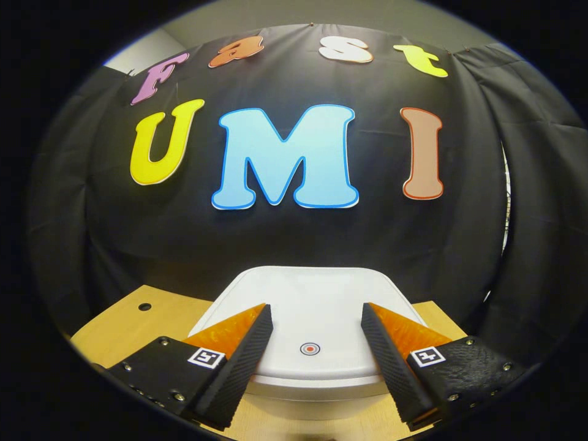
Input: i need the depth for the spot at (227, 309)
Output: Around 164 millimeters.
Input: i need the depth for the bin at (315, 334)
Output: Around 130 millimeters.
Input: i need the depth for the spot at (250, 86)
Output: Around 422 millimeters.
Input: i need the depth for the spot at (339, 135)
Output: Around 402 millimeters.
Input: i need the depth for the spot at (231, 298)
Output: Around 186 millimeters.
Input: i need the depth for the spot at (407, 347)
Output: Around 68 millimeters.
